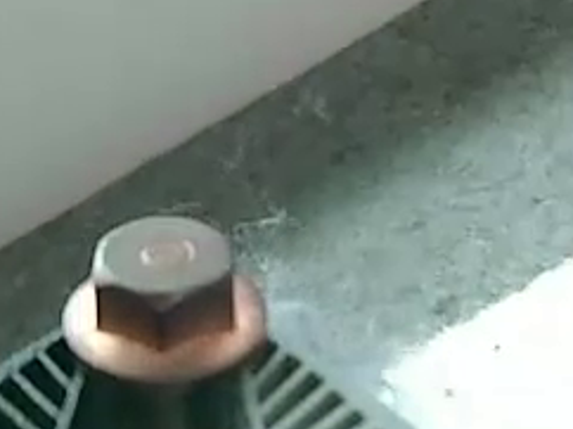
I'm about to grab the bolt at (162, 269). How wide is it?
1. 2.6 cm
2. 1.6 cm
2.
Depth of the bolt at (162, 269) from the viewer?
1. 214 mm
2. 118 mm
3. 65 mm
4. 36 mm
2.
